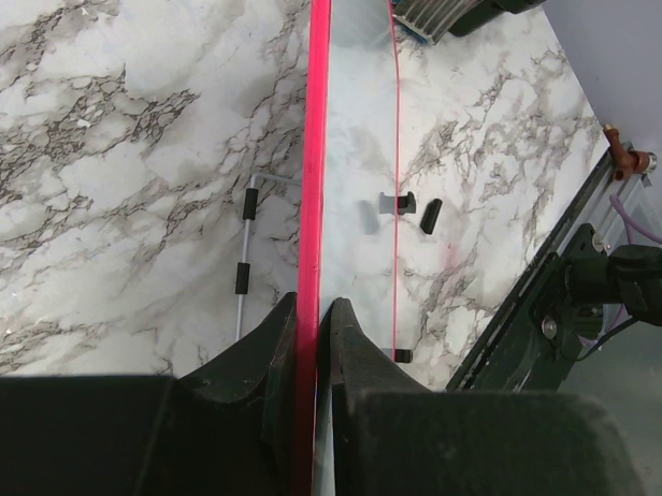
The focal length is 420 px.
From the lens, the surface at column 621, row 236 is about 67.3 centimetres away.
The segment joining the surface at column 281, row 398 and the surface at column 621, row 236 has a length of 75.9 centimetres.
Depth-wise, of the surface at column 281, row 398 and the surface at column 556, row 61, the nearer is the surface at column 281, row 398.
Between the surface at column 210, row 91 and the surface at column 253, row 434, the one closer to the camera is the surface at column 253, row 434.
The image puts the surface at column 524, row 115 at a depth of 58.3 centimetres.
